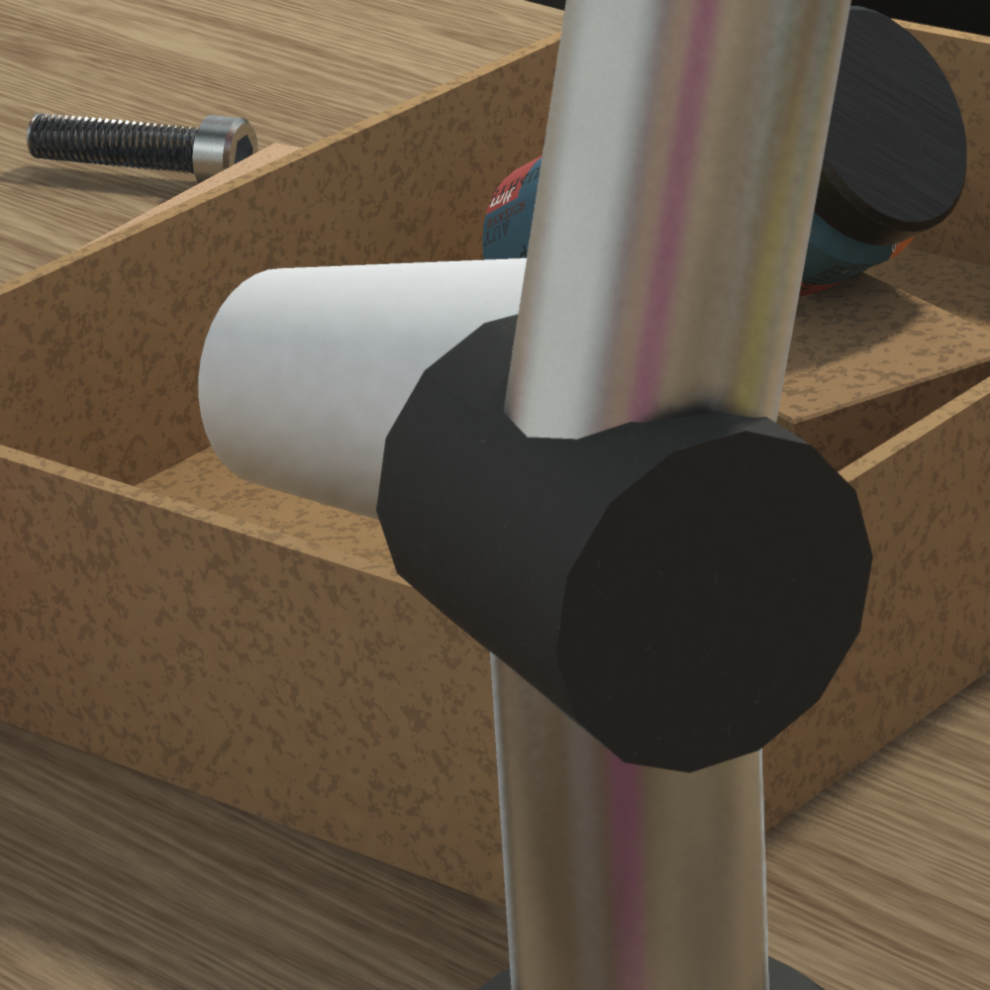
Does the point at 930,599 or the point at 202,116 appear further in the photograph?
the point at 202,116

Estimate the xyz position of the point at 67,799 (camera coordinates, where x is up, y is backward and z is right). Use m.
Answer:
(-0.073, -0.947, -0.103)

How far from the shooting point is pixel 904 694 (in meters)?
0.948

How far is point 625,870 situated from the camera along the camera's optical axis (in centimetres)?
73.0

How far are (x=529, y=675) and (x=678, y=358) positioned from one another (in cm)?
6.4

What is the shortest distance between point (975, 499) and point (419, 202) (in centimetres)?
27.1

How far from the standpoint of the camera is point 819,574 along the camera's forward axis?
0.708 m

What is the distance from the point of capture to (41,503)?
3.090 feet

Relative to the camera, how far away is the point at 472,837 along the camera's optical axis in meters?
0.887

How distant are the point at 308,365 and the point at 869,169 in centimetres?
18.2

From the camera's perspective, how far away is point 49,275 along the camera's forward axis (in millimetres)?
1053

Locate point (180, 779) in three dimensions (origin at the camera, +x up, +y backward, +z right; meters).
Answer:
(-0.068, -0.947, -0.075)

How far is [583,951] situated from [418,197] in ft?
1.523

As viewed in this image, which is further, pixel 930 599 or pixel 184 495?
pixel 184 495

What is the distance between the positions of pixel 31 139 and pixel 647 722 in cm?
68.1

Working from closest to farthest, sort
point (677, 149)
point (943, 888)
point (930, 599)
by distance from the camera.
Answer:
point (677, 149) → point (943, 888) → point (930, 599)

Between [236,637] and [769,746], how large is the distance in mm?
126

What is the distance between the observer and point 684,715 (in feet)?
2.313

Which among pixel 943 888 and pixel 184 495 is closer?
pixel 943 888

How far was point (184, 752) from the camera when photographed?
94.2cm

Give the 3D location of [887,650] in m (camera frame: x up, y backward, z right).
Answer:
(-0.037, -0.937, 0.093)

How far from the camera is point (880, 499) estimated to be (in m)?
0.919

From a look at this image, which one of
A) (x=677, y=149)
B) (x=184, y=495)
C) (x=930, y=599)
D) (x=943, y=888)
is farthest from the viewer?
(x=184, y=495)
